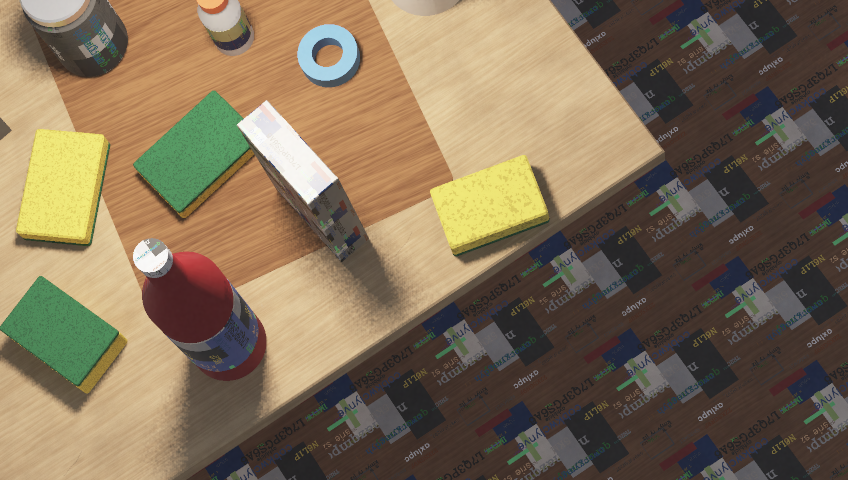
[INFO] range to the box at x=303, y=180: 6.0 feet
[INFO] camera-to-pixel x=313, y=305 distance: 6.5 feet
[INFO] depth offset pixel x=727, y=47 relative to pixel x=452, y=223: 3.3 feet
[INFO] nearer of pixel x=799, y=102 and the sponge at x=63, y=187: the sponge at x=63, y=187
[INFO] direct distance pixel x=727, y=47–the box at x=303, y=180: 4.2 feet
